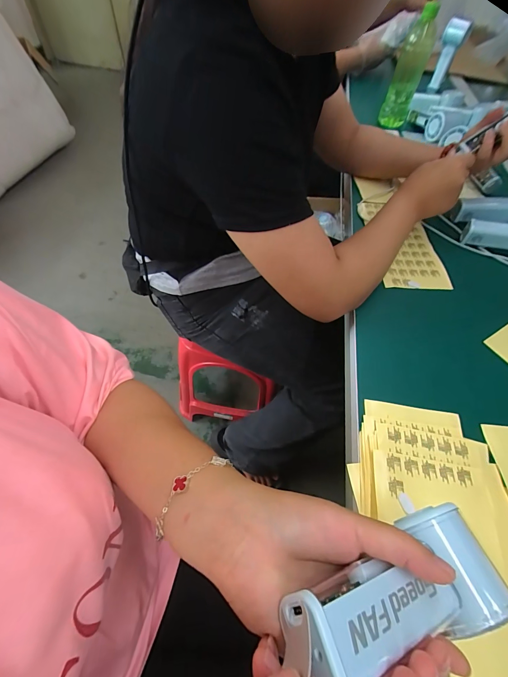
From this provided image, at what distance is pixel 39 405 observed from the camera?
8.57 inches

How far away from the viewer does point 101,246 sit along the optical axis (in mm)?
1496

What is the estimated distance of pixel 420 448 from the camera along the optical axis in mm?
300

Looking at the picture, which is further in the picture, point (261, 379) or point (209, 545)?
point (261, 379)

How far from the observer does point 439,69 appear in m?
0.881

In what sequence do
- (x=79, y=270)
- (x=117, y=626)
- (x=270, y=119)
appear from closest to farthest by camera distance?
(x=117, y=626) < (x=270, y=119) < (x=79, y=270)

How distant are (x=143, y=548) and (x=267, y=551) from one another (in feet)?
0.770

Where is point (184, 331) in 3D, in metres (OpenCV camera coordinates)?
(-0.149, -0.015, 0.631)

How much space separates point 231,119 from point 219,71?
9.3 centimetres

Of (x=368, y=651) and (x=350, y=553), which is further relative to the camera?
(x=350, y=553)

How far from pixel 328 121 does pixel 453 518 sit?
2.006 ft

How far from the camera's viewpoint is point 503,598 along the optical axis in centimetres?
16.8

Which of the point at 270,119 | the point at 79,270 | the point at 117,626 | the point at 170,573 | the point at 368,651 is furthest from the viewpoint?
the point at 79,270

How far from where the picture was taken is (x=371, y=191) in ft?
1.955

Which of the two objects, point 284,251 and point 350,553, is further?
point 284,251

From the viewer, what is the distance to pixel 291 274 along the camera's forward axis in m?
0.361

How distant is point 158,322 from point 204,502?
1161 millimetres

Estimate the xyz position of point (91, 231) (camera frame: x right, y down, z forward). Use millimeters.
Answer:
(-855, -564, 1548)

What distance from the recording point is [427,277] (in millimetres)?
459

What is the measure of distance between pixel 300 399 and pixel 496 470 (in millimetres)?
377

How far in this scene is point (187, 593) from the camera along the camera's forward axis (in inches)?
13.82

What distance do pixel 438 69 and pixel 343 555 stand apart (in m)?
1.276

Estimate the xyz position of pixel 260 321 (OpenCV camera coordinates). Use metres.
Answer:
(0.013, -0.034, 0.577)
